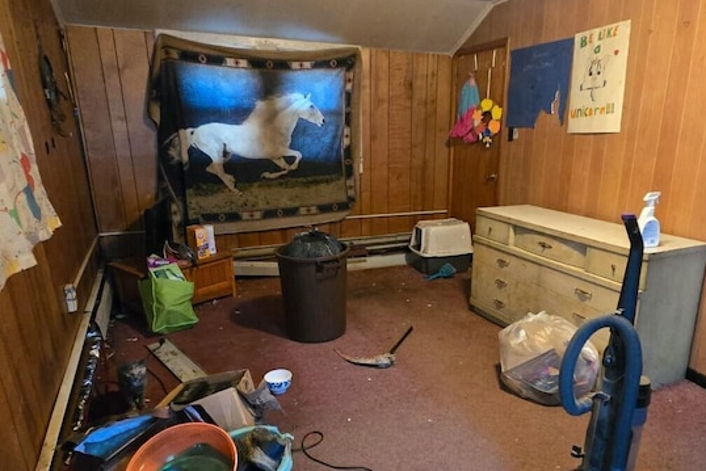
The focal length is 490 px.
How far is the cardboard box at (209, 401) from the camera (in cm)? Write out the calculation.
Opposite edges: (158, 405), (253, 392)
True span: about 36.5 cm
Apparent span = sqrt((253 - 158)^2 + (405 - 392)^2) = 96 px
Distance = focal length * true span / apparent span = 490 * 36.5 / 96 = 186.3 cm
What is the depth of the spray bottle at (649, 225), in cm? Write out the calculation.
Opposite edges: (649, 192), (649, 251)
True span: about 28.6 cm
Apparent span = 251 - 192 = 59 px
Distance = focal length * true span / apparent span = 490 * 28.6 / 59 = 237.5 cm
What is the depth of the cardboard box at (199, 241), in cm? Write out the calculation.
Opposite edges: (201, 224), (201, 261)
True span: about 26.6 cm
Apparent span = 261 - 224 = 37 px
Distance = focal length * true span / apparent span = 490 * 26.6 / 37 = 352.3 cm
